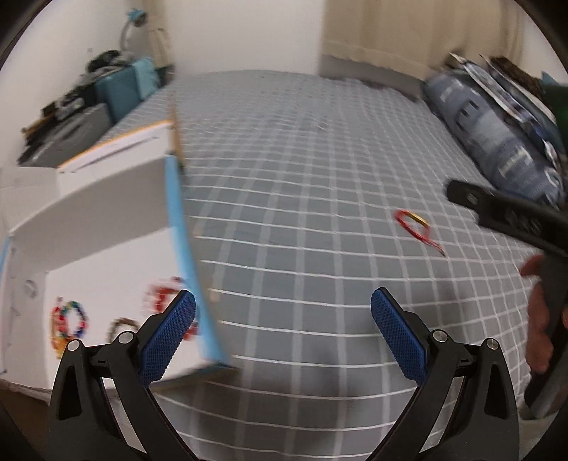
**Question:** Which object lies further away from the lens, the point at (294,276) or the point at (341,390)?
**Answer:** The point at (294,276) lies farther out.

**Question:** Which sits further from the lens, the point at (280,76) or the point at (466,285)?
**Answer:** The point at (280,76).

**Question:** Would the point at (321,190) be farther from the viewpoint than the point at (413,170)?
**Answer:** no

**Question:** Estimate depth: the point at (319,174). Report lengths in m. Roughly is fine.
**Answer:** Estimated at 0.42m.

